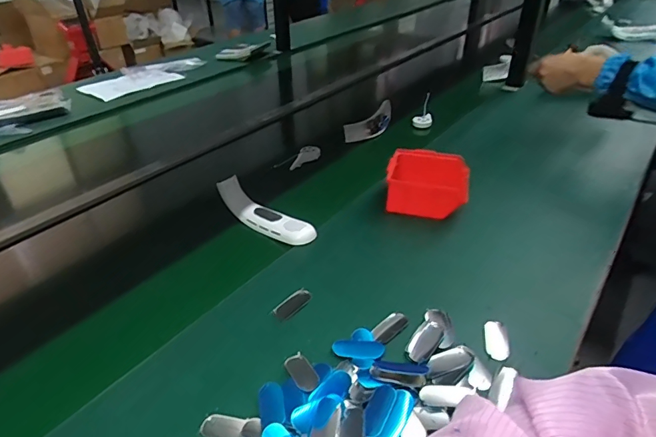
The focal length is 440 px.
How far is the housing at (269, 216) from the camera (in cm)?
74.6
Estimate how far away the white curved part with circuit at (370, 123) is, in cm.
107.7
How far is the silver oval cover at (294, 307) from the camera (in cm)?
59.8
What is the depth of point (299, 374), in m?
0.490
